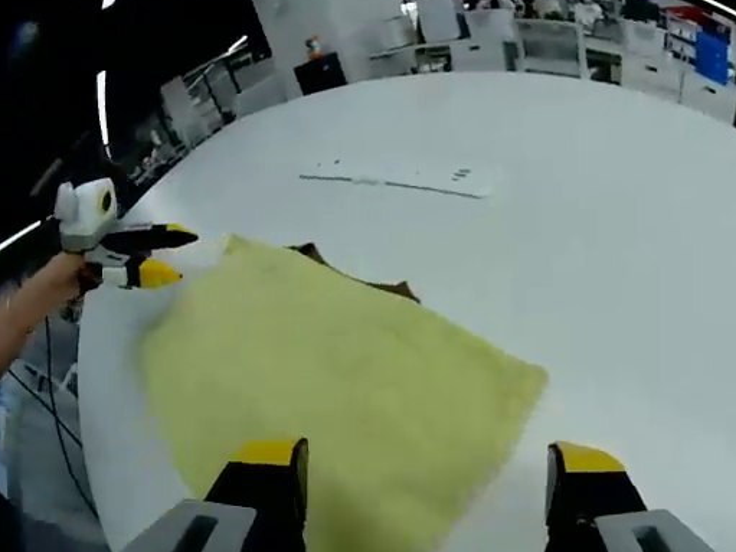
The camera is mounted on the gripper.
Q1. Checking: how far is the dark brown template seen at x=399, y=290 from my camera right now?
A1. Depth: 21.5 centimetres.

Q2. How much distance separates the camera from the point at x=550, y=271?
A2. Its depth is about 18.4 centimetres.

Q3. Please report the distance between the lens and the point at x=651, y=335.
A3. Close to 12.4 centimetres.

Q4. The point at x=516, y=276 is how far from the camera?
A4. It's about 19.3 centimetres away.

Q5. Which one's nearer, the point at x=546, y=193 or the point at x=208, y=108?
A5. The point at x=546, y=193 is the nearer one.

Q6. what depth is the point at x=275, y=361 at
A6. It's 21.1 centimetres away.

